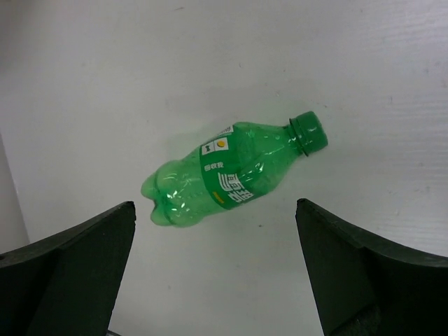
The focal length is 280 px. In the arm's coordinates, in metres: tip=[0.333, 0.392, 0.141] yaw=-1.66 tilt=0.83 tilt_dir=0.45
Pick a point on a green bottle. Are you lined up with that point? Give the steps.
Green bottle: at (243, 162)
Going straight down, the gripper lands at: (259, 181)
Gap right in the image ≈ -0.015 m
Gap up in the image ≈ 0.013 m
Image right, in the arm's axes = (cos(yaw), sin(yaw)) = (cos(-1.66), sin(-1.66)) = (-0.089, -0.996)
Image up, in the arm's axes = (-sin(yaw), cos(yaw)) = (0.996, -0.089)
Move = gap right × image right + gap up × image up = -0.015 × (-0.089, -0.996) + 0.013 × (0.996, -0.089) = (0.014, 0.014) m
Target = tip + move = (0.333, 0.392) + (0.014, 0.014) = (0.347, 0.406) m
Distance to move = √(0.014² + 0.014²) = 0.01980 m
Lined up (within 0.02 m)? 0.01980 < 0.02, so yes
